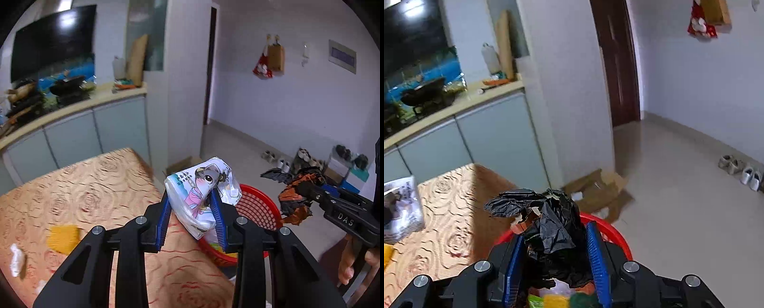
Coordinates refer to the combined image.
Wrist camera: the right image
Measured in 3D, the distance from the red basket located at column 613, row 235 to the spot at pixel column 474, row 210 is 26 centimetres.
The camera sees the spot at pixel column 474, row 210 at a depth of 36 centimetres.
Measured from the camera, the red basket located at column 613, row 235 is 27 centimetres away.
